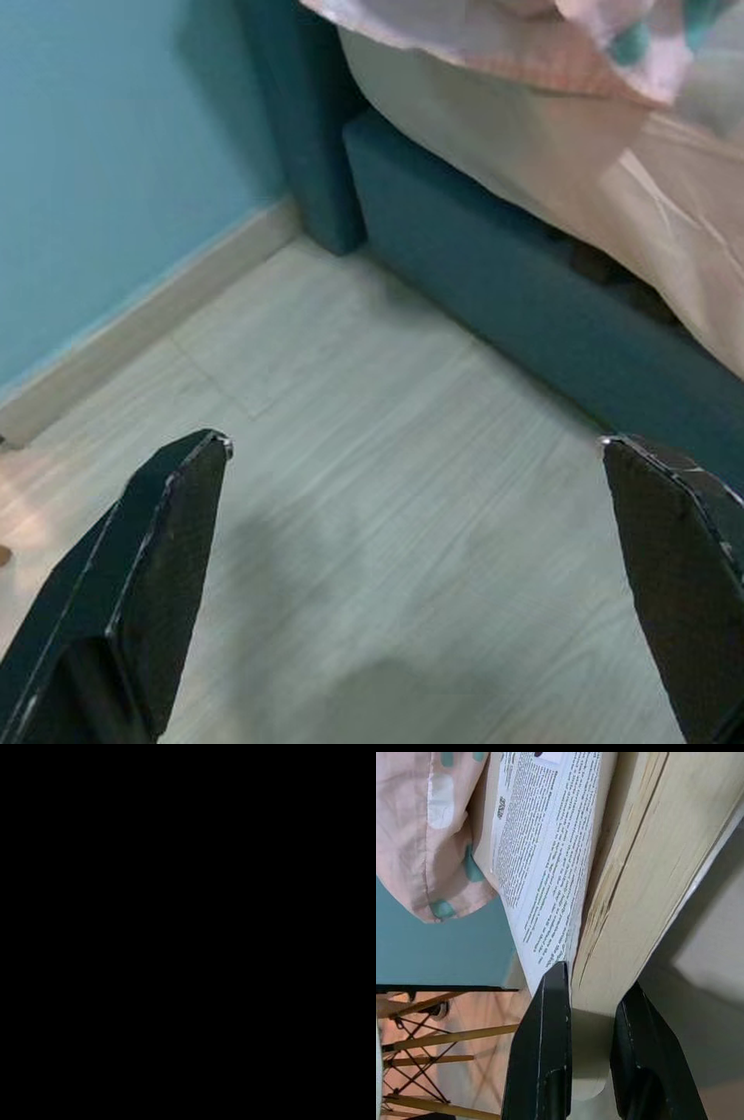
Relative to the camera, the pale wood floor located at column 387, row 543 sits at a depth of 634 mm.
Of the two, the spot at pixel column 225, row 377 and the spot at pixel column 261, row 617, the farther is the spot at pixel column 225, row 377.
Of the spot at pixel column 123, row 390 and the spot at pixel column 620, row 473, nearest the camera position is the spot at pixel column 620, row 473.
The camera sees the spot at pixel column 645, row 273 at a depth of 411 mm.
